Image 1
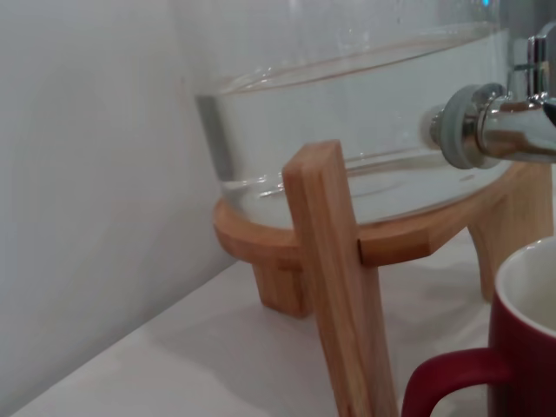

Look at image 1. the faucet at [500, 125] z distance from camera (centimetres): 19.1
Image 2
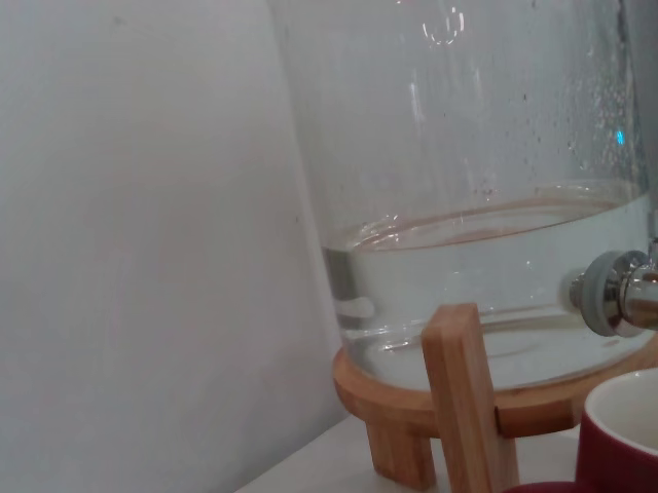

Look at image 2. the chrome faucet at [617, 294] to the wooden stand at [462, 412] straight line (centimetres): 7.4
